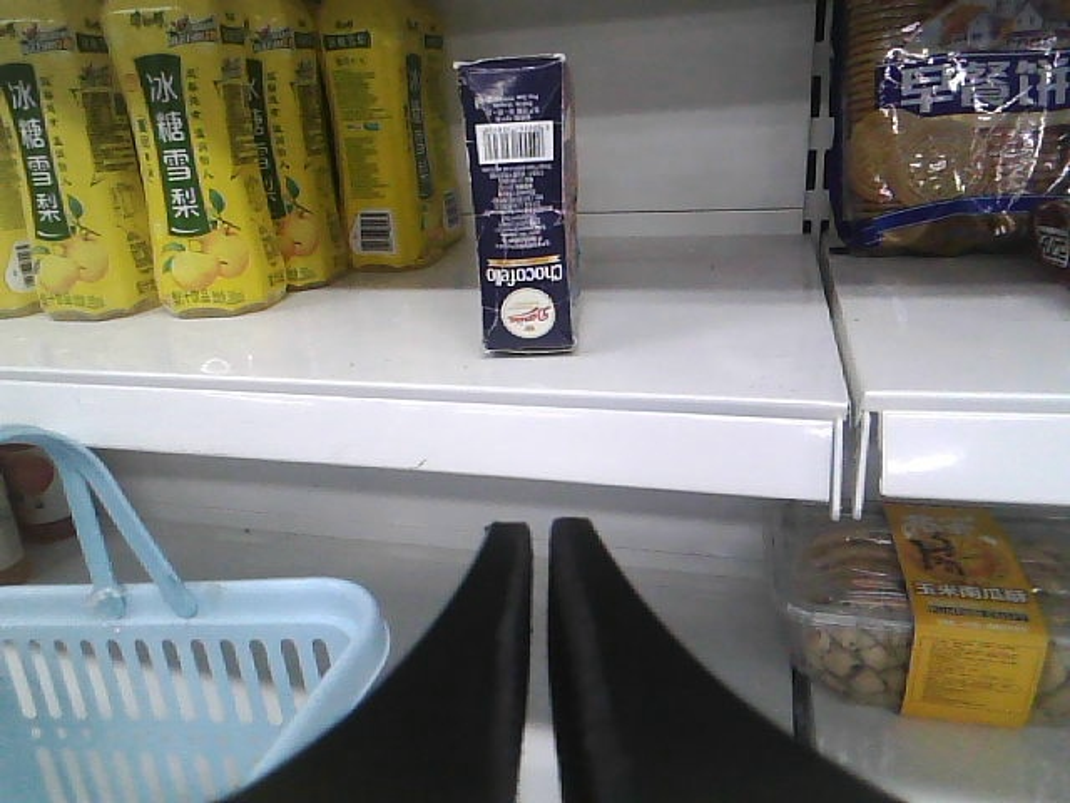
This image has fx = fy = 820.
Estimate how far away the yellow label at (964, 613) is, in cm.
49.6
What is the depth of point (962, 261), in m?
0.480
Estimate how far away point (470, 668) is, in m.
0.078
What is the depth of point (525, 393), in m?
0.327
